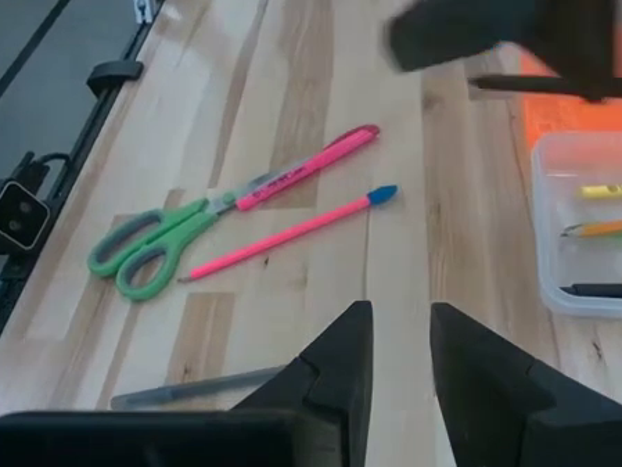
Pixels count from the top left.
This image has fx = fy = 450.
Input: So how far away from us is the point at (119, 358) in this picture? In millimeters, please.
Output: 330 millimeters.
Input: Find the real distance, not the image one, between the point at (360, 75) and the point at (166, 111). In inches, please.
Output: 7.8 inches.
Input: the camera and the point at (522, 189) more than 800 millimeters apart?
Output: No.
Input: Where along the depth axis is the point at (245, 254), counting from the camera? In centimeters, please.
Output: 35.3 centimeters.
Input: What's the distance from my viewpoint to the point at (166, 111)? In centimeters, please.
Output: 47.4 centimeters.
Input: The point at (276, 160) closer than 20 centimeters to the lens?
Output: No.
